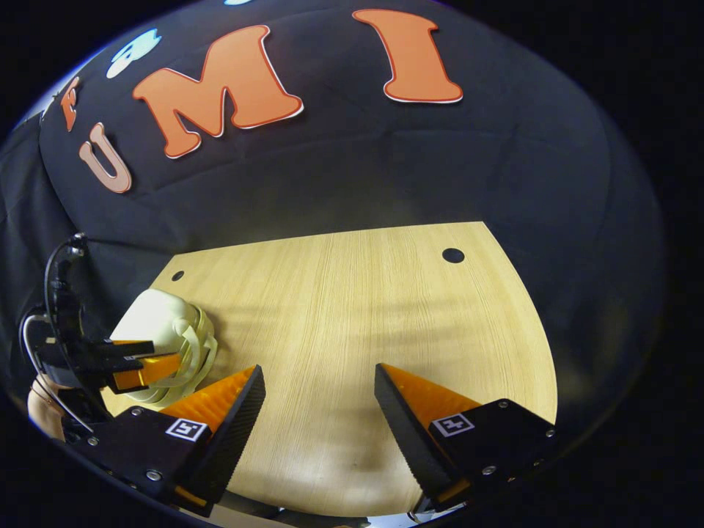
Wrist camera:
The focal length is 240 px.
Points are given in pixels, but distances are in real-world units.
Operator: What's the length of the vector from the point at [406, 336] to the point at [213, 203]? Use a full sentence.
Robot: The Euclidean distance from the point at [406, 336] to the point at [213, 203] measures 0.606 m.
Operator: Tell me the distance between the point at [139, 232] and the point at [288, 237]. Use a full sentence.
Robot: The point at [139, 232] and the point at [288, 237] sit about 0.601 m from each other.
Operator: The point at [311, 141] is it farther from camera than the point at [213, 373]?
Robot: Yep.
